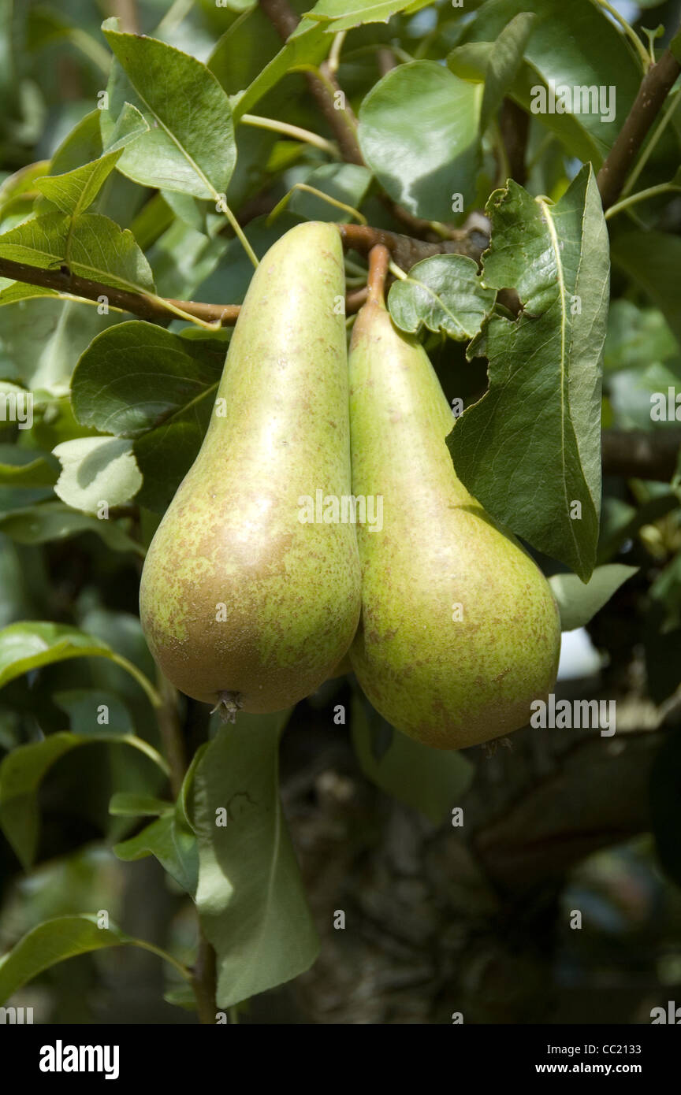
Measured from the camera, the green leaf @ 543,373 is 0.428 metres away.
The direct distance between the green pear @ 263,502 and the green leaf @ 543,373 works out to 0.091 metres.
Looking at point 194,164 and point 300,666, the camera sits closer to point 300,666.
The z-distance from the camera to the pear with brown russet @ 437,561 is 0.408 metres.
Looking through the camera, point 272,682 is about 0.402 metres away.
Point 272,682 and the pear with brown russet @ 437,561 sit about 0.054 metres from each other.
